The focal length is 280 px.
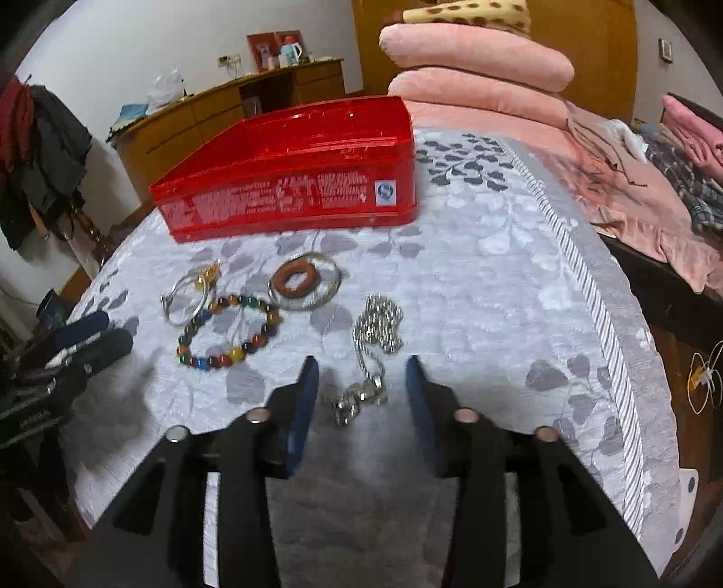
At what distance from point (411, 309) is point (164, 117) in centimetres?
170.7

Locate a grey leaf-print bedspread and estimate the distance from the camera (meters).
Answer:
(497, 294), 0.156 meters

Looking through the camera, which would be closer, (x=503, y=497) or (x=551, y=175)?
(x=503, y=497)

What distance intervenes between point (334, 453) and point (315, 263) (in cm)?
12.7

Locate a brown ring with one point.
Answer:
[283,278]

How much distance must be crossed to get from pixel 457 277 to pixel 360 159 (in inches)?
3.95

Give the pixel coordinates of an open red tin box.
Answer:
(289, 195)

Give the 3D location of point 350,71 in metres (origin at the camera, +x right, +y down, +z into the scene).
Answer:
(-0.160, -3.019, 2.822)

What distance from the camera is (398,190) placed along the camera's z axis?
0.615ft

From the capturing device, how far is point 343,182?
18.5 cm

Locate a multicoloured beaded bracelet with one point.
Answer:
[235, 353]

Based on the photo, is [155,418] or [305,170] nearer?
[155,418]

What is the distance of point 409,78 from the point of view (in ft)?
2.353

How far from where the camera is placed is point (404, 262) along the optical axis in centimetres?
18.2

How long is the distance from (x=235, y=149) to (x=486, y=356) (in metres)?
0.406

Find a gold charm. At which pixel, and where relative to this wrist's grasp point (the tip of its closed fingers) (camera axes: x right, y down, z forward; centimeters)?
(206, 276), offset (-12.2, -5.2, 6.2)

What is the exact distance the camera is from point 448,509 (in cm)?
8.4

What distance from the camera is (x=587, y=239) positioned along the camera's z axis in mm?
180

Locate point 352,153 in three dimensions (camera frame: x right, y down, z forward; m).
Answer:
(-0.006, -0.095, 0.167)

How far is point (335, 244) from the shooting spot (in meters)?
0.204

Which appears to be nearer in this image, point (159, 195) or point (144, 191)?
point (159, 195)

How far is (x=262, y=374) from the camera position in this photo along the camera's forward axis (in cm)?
13.9

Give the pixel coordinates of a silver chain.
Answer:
(380, 324)
